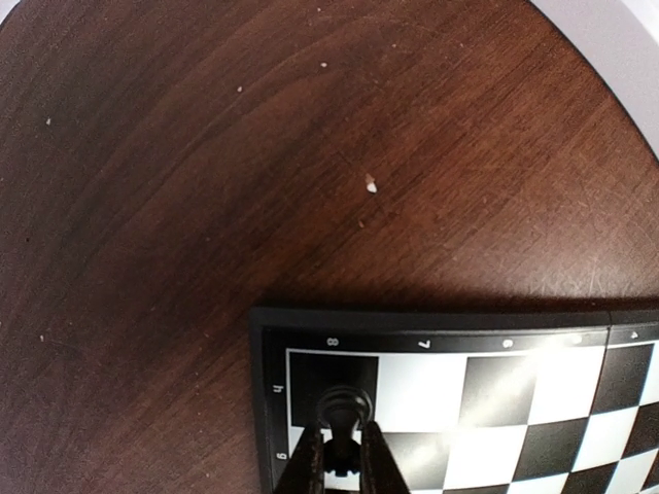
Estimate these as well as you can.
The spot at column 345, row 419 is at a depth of 9.7 cm.
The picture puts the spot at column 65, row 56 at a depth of 13.2 cm.
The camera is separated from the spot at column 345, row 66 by 12.4 cm.
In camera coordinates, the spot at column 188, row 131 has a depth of 13.1 cm.
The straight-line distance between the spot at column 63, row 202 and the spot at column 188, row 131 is 8.3 cm.
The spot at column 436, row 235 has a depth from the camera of 12.8 cm.
